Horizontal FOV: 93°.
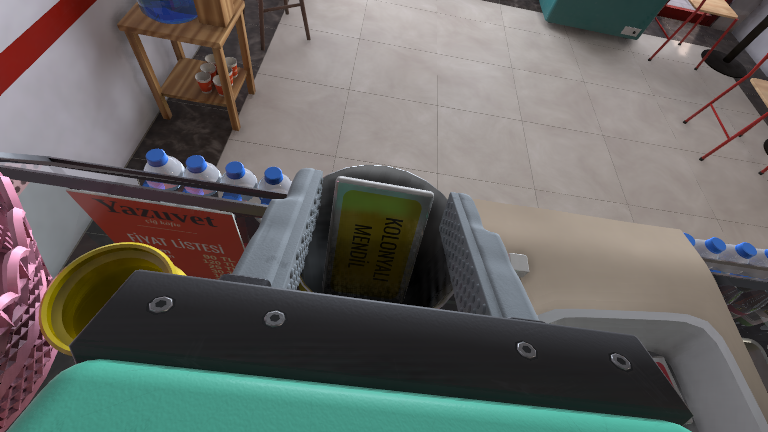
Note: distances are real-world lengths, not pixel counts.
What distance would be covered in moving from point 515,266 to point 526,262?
1.1 cm

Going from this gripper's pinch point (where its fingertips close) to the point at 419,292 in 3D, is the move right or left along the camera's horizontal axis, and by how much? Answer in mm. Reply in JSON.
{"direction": "right", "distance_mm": 22}

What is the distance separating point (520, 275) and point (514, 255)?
0.67 inches

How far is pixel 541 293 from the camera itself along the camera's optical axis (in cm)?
30.3

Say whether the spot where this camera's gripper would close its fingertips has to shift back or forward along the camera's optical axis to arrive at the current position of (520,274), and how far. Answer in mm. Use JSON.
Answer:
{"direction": "forward", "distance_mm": 138}

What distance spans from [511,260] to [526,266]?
0.013 metres

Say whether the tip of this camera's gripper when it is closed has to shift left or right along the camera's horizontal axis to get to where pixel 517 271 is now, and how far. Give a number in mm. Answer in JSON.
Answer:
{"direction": "right", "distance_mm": 108}

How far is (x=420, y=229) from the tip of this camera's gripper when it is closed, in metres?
0.024

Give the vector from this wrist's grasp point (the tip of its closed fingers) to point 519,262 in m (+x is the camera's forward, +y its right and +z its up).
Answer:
(0.137, 0.111, -0.045)

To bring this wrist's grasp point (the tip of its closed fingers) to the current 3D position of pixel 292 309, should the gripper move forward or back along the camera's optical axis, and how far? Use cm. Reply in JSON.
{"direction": "back", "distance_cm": 9.2}

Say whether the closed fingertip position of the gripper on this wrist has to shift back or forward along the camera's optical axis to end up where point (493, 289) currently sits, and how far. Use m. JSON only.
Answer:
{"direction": "back", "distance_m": 0.055}

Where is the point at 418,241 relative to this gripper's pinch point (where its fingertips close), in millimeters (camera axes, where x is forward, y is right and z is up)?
(14, 17, -19)

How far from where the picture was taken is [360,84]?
248.6 cm

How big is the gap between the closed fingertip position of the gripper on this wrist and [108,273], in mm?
159

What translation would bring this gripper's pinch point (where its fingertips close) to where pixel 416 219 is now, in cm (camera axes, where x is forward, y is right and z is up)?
(0.7, 1.5, -0.9)

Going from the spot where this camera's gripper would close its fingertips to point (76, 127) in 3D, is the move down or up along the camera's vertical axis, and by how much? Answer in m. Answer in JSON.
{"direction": "up", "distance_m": 0.355}

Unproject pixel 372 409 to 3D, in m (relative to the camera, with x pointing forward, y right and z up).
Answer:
(0.058, -0.002, -0.030)

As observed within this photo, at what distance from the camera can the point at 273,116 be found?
220.2cm

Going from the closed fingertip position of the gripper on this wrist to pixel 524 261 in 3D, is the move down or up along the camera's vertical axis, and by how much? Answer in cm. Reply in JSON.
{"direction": "down", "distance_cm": 4.4}

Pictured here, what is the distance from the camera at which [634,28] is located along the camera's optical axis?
327.1 centimetres
